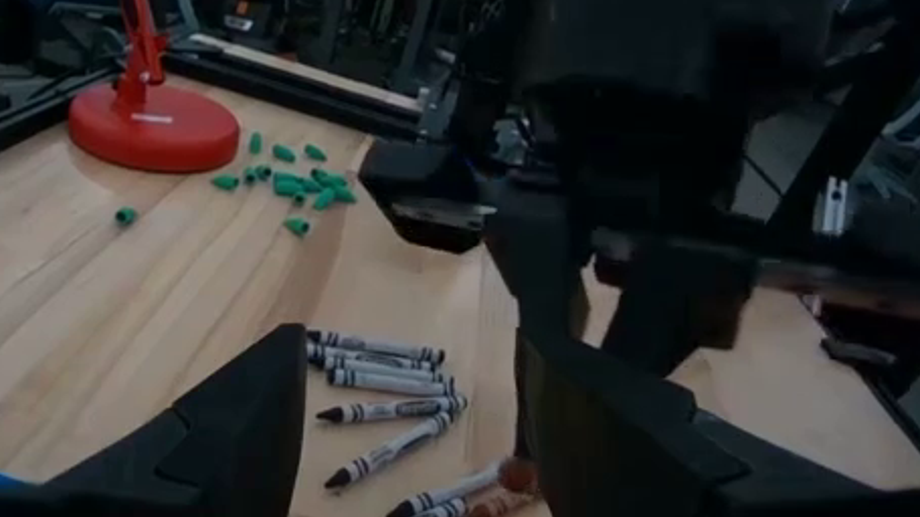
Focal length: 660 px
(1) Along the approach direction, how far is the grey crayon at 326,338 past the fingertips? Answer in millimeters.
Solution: around 268 mm
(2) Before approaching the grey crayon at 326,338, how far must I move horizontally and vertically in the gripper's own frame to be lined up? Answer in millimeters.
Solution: 34 mm left; 139 mm down
